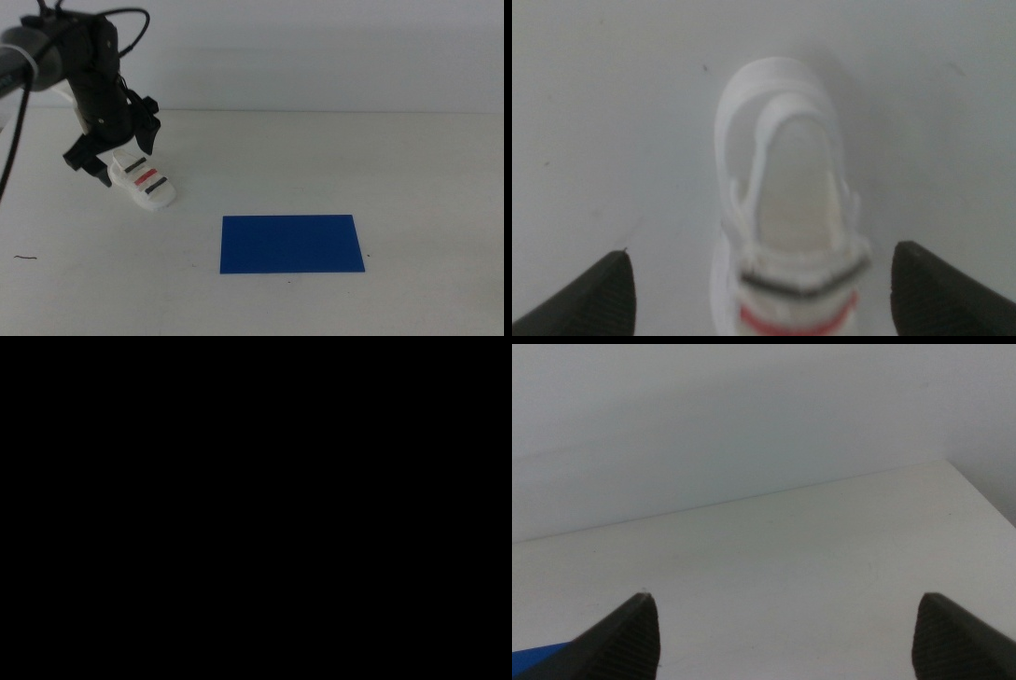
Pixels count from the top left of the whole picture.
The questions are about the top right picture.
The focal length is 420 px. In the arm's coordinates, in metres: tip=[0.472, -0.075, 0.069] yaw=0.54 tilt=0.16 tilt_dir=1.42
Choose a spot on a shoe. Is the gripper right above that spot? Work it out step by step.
Shoe: pixel (789, 186)
Going straight down, the gripper lands at: (748, 205)
Gap right in the image ~ 0.017 m
Gap up in the image ~ 0.006 m
Image right, in the arm's axes = (cos(yaw), sin(yaw)) = (cos(0.54), sin(0.54)) = (0.858, 0.514)
Image up, in the arm's axes = (-sin(yaw), cos(yaw)) = (-0.514, 0.858)
Move = gap right * image right + gap up * image up = 0.017 * (0.858, 0.514) + 0.006 * (-0.514, 0.858) = (0.012, 0.014) m
Goal = tip + move = (0.472, -0.075) + (0.012, 0.014) = (0.484, -0.061) m
Distance to move = sqrt(0.012**2 + 0.014**2) = 0.018 m
Lined up (within 0.02 m)? 0.018 < 0.02, so yes
